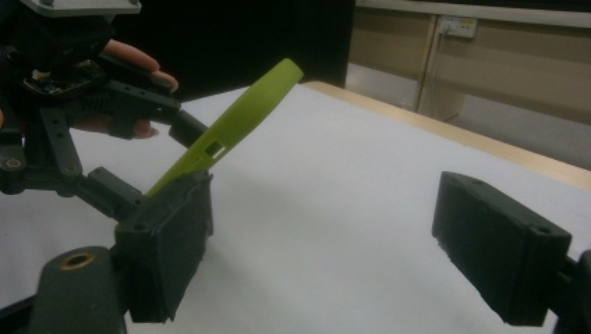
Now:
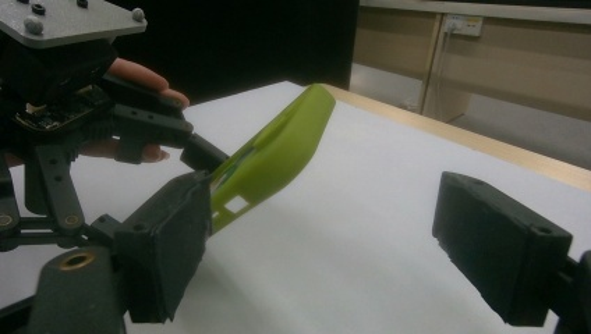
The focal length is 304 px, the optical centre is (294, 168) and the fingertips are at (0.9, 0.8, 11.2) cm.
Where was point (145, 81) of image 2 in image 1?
[138, 62]
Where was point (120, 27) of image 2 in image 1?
[118, 6]
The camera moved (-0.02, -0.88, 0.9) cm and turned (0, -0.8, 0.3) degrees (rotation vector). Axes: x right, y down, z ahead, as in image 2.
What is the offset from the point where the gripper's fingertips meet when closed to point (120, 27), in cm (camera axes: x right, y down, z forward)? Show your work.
Match in image 1: (118, 6)
Lens distortion: small, but the point shifts too little to triangulate reliably
Depth ≈ 13.9 cm
Right of the camera ≈ -8.1 cm
Down from the camera ≈ -6.6 cm
Offset = (right, down, depth) − fingertips = (-8.1, -6.6, 13.9) − (0.9, 0.8, 11.2) = (-9.0, -7.4, 2.7) cm
Is that point where the fingertips would close? no
